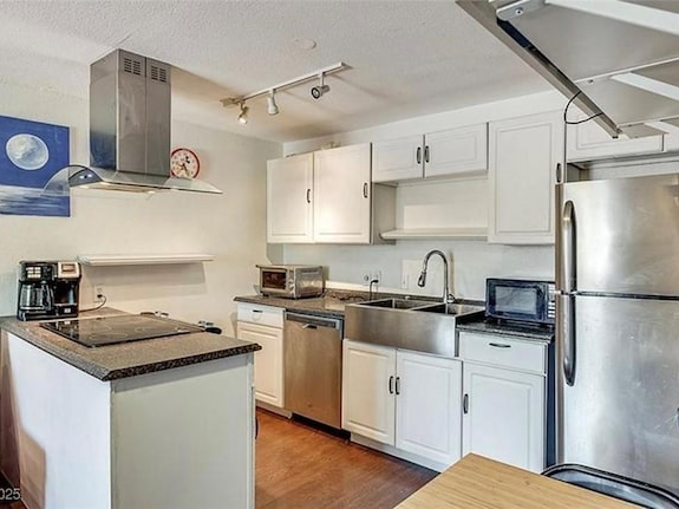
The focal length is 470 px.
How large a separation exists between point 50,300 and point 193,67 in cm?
157

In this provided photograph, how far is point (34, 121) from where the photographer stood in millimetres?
2873

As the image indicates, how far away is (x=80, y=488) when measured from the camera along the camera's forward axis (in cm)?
180

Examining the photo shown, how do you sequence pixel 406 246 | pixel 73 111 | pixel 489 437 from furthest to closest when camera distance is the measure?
pixel 406 246 > pixel 73 111 > pixel 489 437

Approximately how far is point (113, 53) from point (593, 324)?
262 cm

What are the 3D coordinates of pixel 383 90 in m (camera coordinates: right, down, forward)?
(0.27, -1.02, 2.89)

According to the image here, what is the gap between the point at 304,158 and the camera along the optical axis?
152 inches

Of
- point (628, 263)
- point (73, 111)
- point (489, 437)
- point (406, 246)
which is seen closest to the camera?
point (628, 263)

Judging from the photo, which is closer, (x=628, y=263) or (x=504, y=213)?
(x=628, y=263)

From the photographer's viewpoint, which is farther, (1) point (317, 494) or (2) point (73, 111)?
(2) point (73, 111)

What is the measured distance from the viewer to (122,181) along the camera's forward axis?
2.20 meters

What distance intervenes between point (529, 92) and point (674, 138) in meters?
0.88

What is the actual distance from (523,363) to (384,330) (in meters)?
0.84

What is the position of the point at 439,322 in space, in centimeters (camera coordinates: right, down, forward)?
(58, 40, 271)

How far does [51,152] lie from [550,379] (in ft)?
10.6

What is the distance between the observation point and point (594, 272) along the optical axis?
6.91 ft

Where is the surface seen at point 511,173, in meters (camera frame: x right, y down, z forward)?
(1.02, -0.48, 2.77)

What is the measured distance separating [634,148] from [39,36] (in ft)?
9.67

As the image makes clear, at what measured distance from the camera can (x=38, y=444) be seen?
219 centimetres

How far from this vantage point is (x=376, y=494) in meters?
2.56

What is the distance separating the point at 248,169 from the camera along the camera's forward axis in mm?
4147

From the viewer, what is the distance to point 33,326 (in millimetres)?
2392

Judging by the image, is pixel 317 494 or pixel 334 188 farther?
pixel 334 188
